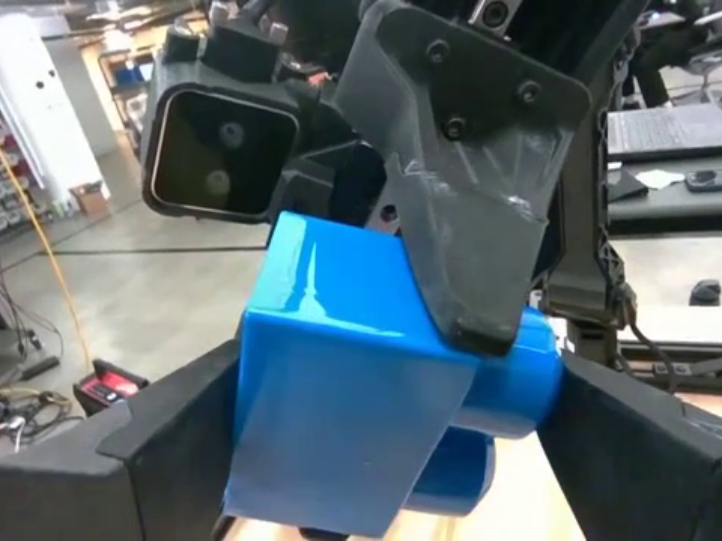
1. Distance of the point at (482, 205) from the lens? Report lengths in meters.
Approx. 0.102 m
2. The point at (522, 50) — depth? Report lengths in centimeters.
Approx. 13.8 cm
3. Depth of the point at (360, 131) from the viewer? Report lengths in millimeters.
Approx. 125 mm
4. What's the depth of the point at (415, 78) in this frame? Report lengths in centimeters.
Approx. 12.1 cm
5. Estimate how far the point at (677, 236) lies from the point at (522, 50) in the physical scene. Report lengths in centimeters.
Approx. 290.2 cm
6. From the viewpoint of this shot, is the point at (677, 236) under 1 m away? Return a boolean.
False
